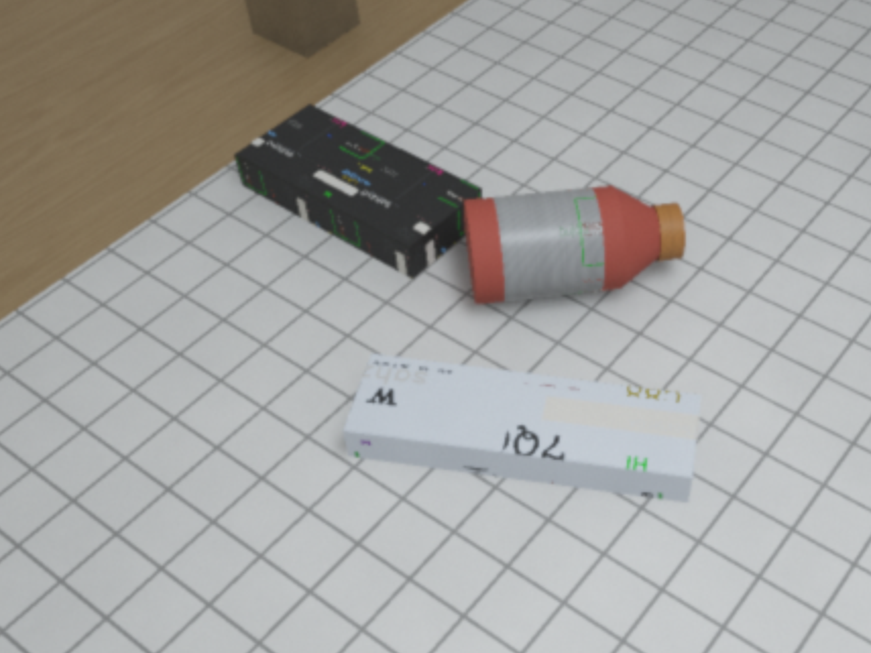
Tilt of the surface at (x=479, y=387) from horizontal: 0°
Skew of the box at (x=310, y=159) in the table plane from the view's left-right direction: 41°
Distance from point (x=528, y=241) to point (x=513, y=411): 0.09 m
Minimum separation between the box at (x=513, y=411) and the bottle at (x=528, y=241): 0.05 m
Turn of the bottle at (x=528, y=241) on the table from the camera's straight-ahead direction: 90°
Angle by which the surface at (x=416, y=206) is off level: 0°
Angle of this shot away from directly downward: 44°
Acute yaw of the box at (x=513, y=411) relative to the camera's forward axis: 72°
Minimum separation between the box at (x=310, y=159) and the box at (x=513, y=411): 0.07 m
